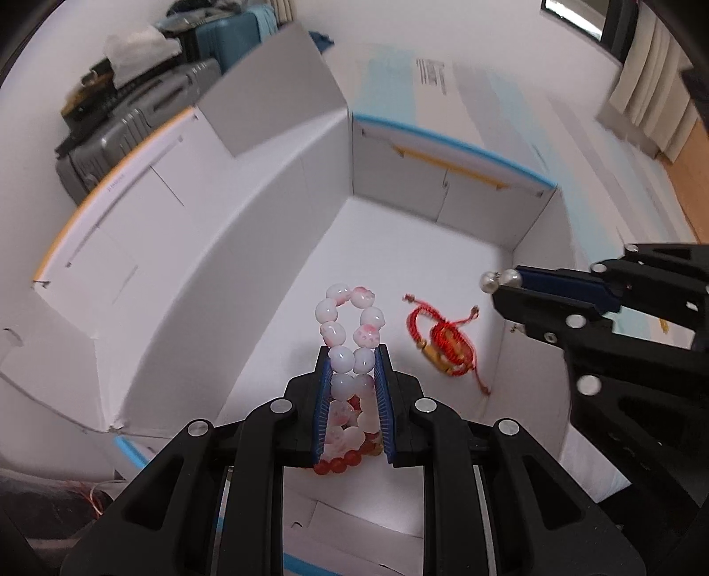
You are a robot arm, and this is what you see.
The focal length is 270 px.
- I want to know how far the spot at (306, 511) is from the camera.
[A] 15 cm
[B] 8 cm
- [A]
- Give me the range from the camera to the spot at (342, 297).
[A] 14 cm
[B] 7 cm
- [A]
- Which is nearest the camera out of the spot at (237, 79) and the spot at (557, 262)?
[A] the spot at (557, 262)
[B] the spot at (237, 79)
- [A]
